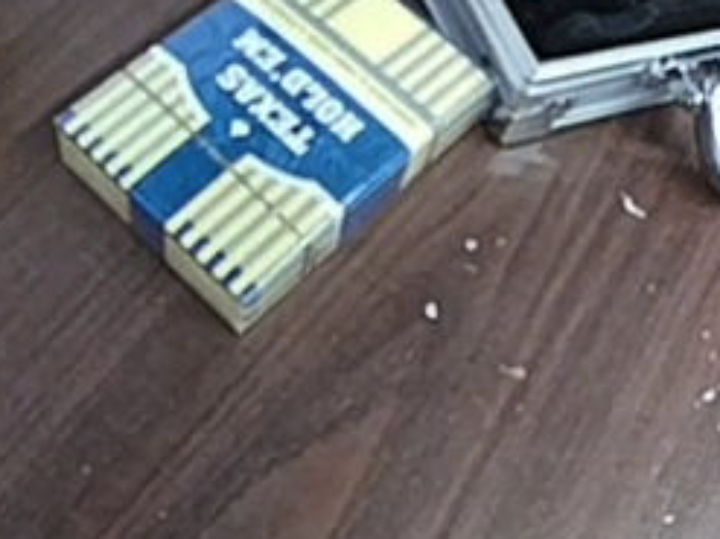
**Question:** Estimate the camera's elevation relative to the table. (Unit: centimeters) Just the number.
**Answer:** 21.5

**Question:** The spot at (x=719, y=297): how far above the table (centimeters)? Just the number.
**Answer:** 0.0

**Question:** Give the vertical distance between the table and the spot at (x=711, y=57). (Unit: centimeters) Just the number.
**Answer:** 2.9

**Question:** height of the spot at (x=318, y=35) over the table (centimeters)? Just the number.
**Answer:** 2.1

